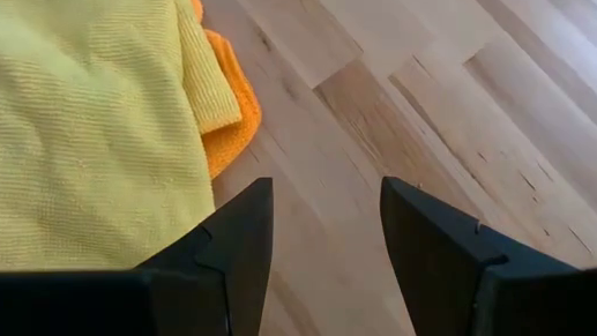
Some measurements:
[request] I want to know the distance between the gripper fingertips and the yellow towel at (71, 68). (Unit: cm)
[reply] Approximately 13.2cm.
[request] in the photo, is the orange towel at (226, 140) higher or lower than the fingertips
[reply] Higher.
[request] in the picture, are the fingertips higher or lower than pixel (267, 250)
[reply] Higher.
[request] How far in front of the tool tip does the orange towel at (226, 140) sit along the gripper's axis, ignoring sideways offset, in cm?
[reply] Approximately 8.8cm.
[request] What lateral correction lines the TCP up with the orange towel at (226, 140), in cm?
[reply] Left by 4.8cm.
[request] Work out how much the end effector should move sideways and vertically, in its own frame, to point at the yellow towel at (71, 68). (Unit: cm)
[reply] Left by 11.1cm, up by 2.3cm.
